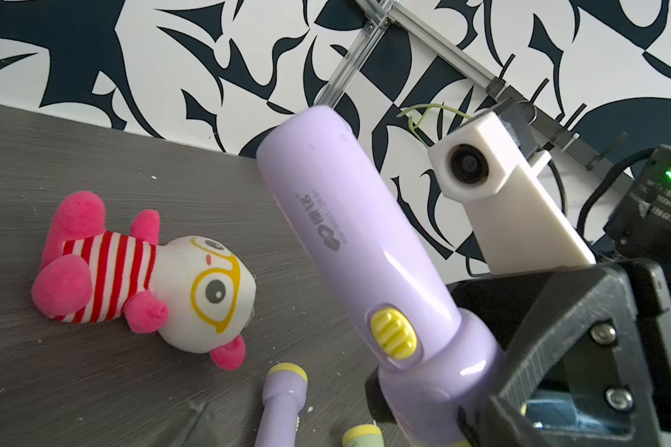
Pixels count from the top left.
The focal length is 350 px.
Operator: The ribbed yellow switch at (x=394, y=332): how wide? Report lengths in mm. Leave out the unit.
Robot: 12
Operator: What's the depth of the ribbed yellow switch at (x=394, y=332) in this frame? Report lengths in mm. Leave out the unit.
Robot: 110
